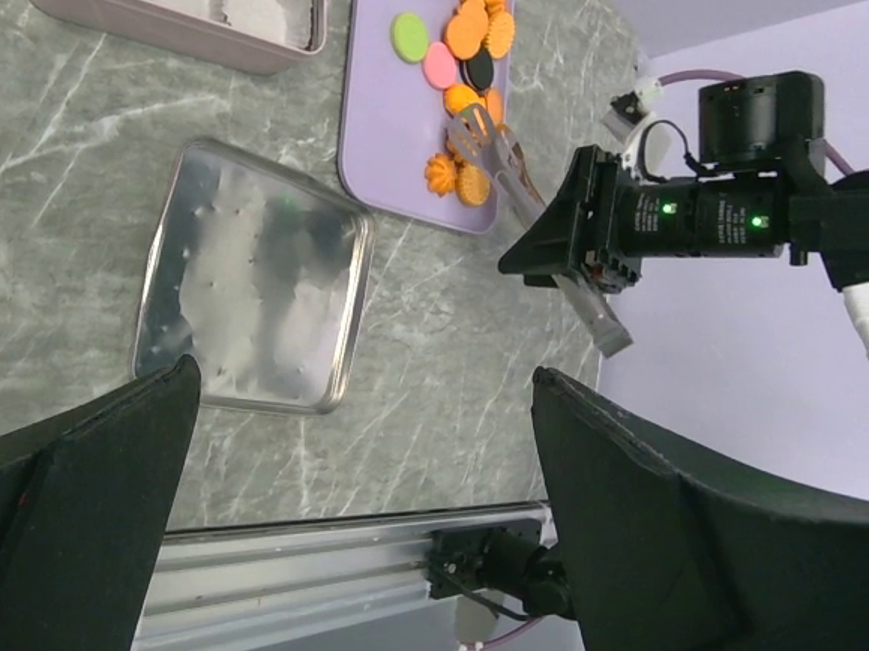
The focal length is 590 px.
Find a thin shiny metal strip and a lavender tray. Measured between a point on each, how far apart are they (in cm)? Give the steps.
Thin shiny metal strip: at (243, 588), depth ≈ 45.7 cm
Lavender tray: at (393, 114), depth ≈ 54.6 cm
Offset across the image ≈ 41.7 cm
Depth offset = 54.6 - 45.7 = 8.9 cm
Total distance = √(offset across the image² + depth offset²) = √(41.7² + 8.9²) = 42.6 cm
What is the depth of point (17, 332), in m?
0.345
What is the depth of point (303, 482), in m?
0.494
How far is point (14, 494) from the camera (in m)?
0.076
